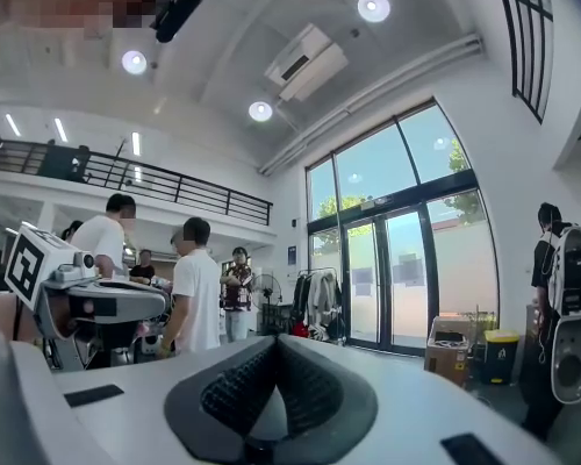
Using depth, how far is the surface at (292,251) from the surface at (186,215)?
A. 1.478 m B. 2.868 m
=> B
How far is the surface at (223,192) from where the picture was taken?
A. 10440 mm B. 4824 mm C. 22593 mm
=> B
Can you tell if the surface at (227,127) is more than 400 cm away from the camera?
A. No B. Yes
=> B
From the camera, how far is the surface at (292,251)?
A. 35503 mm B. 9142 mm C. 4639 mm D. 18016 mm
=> C
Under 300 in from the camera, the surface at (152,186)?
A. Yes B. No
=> A
